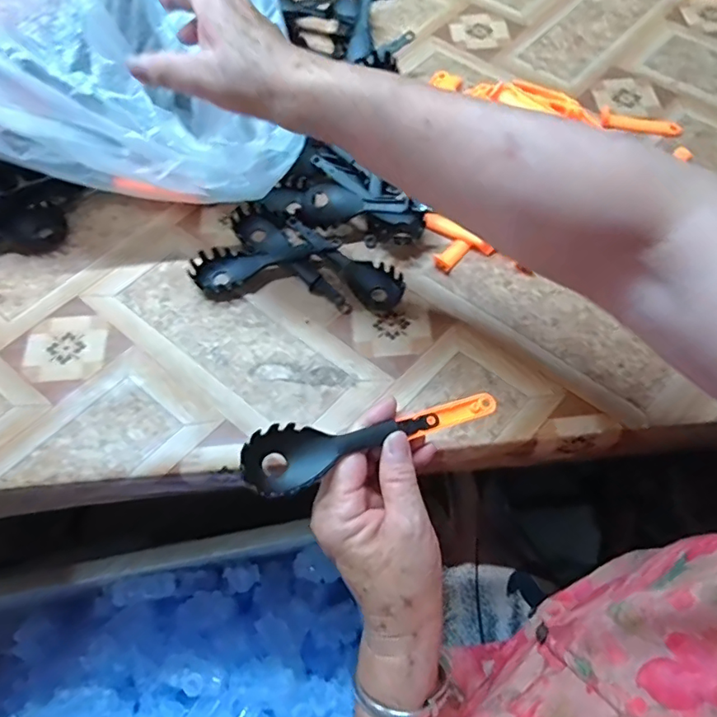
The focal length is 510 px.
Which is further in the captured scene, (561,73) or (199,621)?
(199,621)

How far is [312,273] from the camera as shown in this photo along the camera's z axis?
1.419 ft

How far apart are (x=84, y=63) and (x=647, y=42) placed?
0.590 m

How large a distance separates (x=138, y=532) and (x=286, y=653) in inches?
12.57

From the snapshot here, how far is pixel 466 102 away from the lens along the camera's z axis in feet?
0.911

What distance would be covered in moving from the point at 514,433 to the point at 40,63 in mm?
435

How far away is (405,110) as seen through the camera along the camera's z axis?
0.286 m

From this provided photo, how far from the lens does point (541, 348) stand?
0.413 m

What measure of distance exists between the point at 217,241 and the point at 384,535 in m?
0.294

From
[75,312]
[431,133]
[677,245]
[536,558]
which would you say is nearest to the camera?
[677,245]

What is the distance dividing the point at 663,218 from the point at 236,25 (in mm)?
261

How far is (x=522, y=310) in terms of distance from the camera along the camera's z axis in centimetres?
42.9

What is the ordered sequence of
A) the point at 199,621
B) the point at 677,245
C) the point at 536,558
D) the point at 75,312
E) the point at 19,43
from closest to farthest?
the point at 677,245 < the point at 19,43 < the point at 75,312 < the point at 536,558 < the point at 199,621

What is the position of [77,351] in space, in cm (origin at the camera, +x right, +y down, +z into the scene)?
(-22.5, -0.6, 41.3)

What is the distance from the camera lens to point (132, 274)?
1.455 feet

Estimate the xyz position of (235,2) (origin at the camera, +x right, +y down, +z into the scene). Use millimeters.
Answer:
(-76, -218, 315)

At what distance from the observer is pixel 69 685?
58.1cm

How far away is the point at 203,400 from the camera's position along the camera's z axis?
0.397m

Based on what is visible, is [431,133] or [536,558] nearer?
[431,133]

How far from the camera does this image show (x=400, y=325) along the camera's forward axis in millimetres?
425

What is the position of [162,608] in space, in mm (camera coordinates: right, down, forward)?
(-254, 324, 666)

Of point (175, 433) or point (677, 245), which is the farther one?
point (175, 433)

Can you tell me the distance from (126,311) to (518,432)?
330 mm
